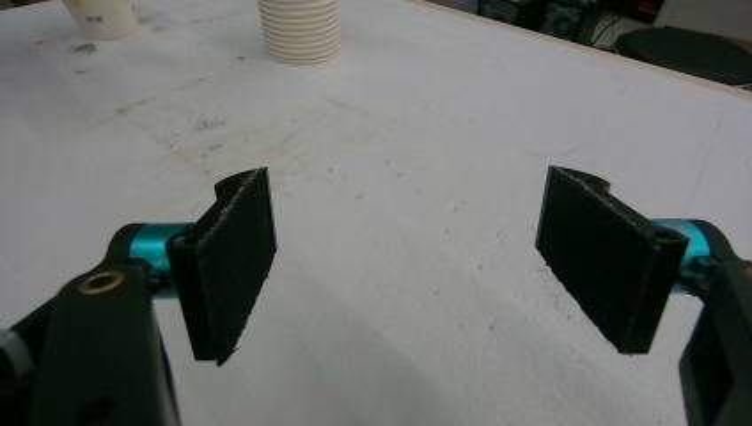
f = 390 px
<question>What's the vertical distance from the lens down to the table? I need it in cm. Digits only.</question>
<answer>15.6</answer>
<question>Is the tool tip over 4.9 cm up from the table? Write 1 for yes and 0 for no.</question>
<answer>1</answer>
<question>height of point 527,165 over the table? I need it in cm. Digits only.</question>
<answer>0.0</answer>
